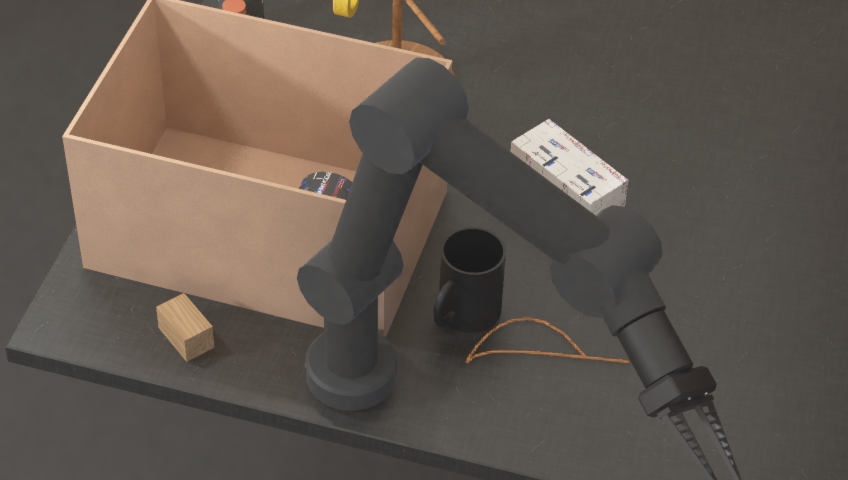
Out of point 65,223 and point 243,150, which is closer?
point 243,150

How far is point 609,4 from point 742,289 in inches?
21.21

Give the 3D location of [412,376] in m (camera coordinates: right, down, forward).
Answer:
(-0.013, 0.157, 2.267)

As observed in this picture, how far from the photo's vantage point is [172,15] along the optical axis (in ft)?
7.832

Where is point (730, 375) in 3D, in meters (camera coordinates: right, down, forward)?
(0.355, 0.157, 2.277)

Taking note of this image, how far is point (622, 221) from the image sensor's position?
6.484 feet

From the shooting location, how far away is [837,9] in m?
2.725

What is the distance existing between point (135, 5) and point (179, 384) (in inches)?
69.73

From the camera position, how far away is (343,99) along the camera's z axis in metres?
2.402

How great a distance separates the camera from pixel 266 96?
8.001 ft

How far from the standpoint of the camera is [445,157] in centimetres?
188.9

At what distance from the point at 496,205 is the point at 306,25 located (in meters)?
0.836

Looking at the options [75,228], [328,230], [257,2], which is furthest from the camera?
[257,2]

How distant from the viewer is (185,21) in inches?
94.01

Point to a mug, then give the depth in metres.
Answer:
[470, 280], 2.246 metres

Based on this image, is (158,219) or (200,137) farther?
(200,137)

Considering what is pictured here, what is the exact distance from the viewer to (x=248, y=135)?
249.9 cm

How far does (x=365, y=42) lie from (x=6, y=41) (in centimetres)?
165.5
